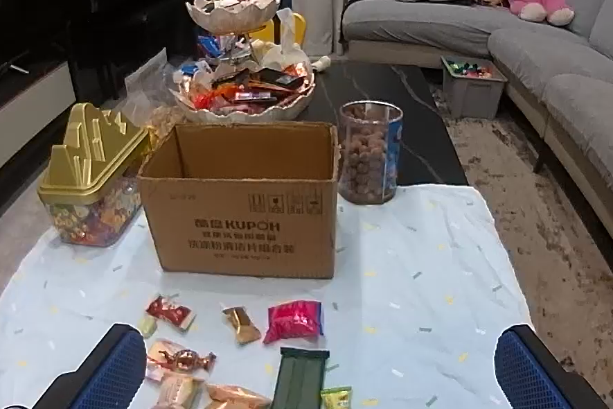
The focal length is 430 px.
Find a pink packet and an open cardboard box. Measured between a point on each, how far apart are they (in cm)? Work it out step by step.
Pink packet: pixel (294, 321), depth ≈ 45.2 cm
Open cardboard box: pixel (246, 202), depth ≈ 47.7 cm
Difference in the image plane ≈ 14.1 cm
Depth difference = 47.7 - 45.2 = 2.5 cm
Straight-line distance = √(difference in the image plane² + depth difference²) = √(14.1² + 2.5²) = 14.3 cm
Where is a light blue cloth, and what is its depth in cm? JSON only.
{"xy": [419, 278], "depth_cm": 54.4}
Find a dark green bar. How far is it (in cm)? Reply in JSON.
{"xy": [299, 385], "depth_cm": 40.8}
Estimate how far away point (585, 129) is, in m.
1.045
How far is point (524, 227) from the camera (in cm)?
125.1
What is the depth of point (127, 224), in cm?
63.8
